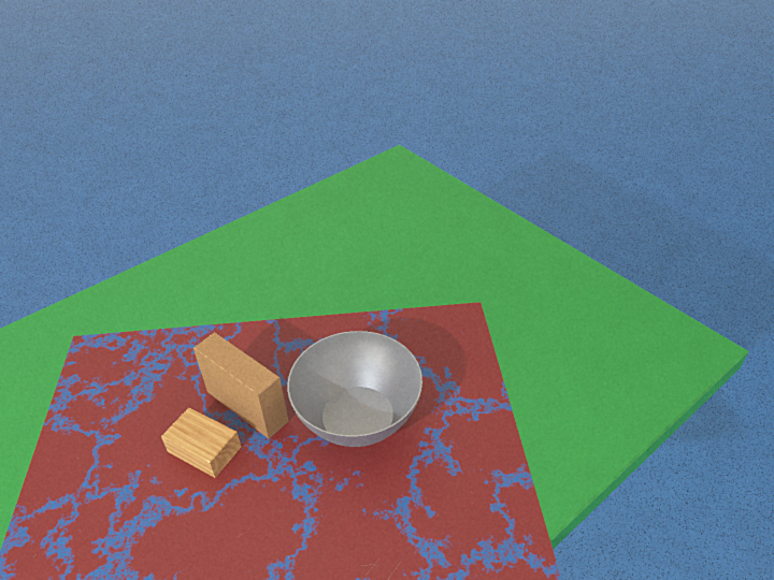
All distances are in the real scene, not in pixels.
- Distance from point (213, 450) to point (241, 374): 2.6 inches
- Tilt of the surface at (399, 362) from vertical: 22 deg
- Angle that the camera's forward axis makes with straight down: 47 deg
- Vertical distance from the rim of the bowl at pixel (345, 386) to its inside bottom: 1.9 inches
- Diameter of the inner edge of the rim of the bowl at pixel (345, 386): 4.4 inches
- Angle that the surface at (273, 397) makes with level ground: 90 deg
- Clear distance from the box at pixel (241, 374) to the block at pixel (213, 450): 0.8 inches
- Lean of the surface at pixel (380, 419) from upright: 90 deg
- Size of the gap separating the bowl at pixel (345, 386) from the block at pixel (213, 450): 2.2 inches
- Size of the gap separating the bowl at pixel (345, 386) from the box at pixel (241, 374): 0.2 inches
